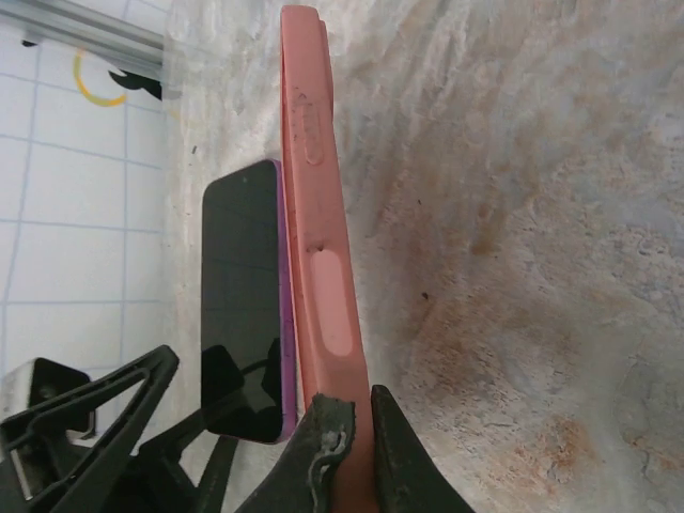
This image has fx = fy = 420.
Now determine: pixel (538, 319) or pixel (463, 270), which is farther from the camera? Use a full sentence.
Checking pixel (538, 319) against pixel (463, 270), the farther from the camera turns out to be pixel (463, 270).

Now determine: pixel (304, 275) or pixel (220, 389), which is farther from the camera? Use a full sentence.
Checking pixel (304, 275) against pixel (220, 389), the farther from the camera turns out to be pixel (220, 389).

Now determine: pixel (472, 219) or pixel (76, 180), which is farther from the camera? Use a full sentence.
Checking pixel (472, 219) against pixel (76, 180), the farther from the camera turns out to be pixel (76, 180).

